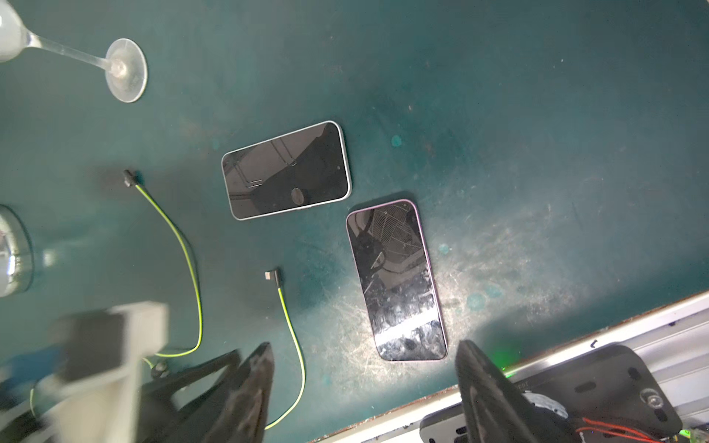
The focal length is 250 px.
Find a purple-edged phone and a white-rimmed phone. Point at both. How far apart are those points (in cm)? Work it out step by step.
Purple-edged phone: at (390, 253), depth ≈ 24.5 cm
White-rimmed phone: at (289, 172), depth ≈ 26.6 cm
Difference across the image ≈ 13.1 cm
Depth difference = 26.6 - 24.5 = 2.1 cm
Distance = √(difference across the image² + depth difference²) = √(13.1² + 2.1²) = 13.3 cm
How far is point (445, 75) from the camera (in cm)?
21.5
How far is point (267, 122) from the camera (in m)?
0.27
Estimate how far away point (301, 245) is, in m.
0.27
